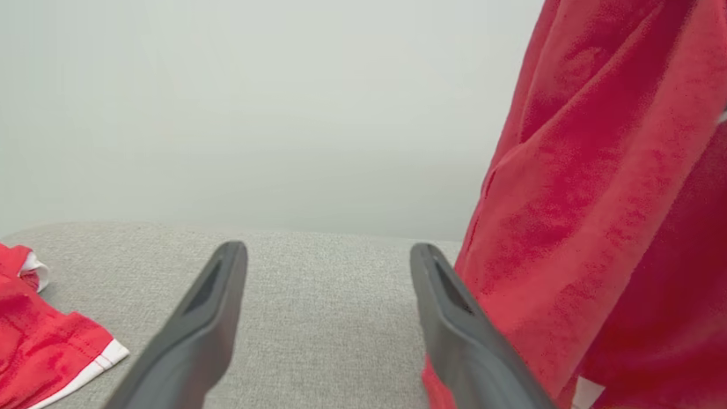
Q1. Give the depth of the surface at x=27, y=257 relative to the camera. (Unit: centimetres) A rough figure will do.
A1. Maybe 30 centimetres.

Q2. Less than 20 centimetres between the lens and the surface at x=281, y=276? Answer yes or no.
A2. No

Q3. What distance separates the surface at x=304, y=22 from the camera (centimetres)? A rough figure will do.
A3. It's roughly 65 centimetres from the lens.

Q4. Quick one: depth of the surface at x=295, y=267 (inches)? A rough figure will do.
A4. Maybe 15 inches.

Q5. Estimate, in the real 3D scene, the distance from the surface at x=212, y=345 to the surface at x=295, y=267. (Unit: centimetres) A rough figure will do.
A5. Just about 31 centimetres.

